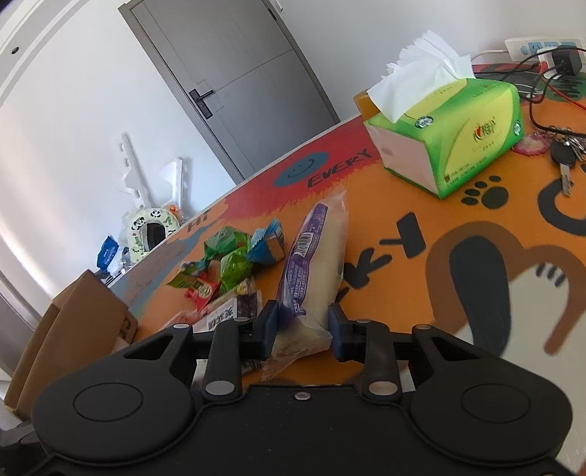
Measured from the camera, the point at (334, 382) is 131 mm away.
The point at (309, 199) has a depth from the camera of 319 mm.
Between the point at (503, 82) and the point at (135, 142), the one more in the foreground is the point at (503, 82).
The picture puts the point at (302, 75) at a depth of 1657 mm.
The estimated depth of the point at (284, 328) from the camera is 127 mm.
Between the point at (135, 142) and the point at (309, 199), the distance is 1780 mm.
In this image, the depth of the point at (303, 51) is roughly 1530 mm.
